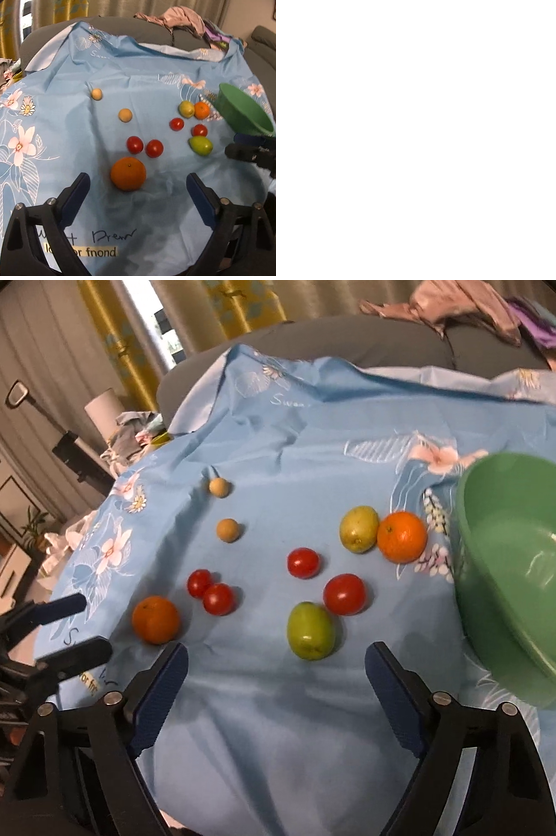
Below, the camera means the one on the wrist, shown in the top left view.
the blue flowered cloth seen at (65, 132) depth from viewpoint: 0.211 m
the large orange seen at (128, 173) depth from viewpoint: 0.146 m
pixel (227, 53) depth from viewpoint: 0.497 m
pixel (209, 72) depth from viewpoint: 0.508 m
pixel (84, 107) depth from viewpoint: 0.219 m
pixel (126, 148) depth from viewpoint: 0.213 m
